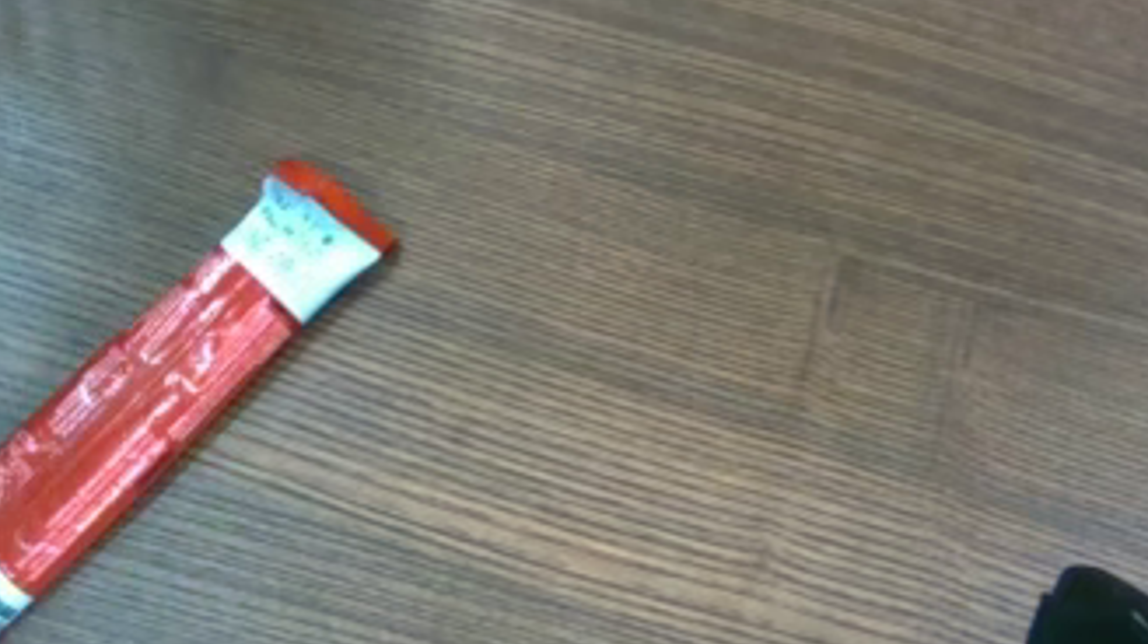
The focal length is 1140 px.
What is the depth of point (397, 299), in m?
0.276
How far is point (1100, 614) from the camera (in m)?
0.085
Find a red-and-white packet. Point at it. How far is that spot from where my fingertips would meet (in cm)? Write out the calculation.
Where the fingertips would meet: at (460, 635), depth ≈ 9.5 cm
Red-and-white packet: at (29, 512), depth ≈ 24.6 cm
Ahead = object depth - fingertip depth = 24.6 - 9.5 = 15.1 cm
Right of the fingertips ≈ -9.5 cm
Down from the fingertips ≈ 2.7 cm
Distance = √(ahead² + right² + down²) = √(15.1² + (-9.5)² + 2.7²) = 18.0 cm
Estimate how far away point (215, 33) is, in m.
0.292
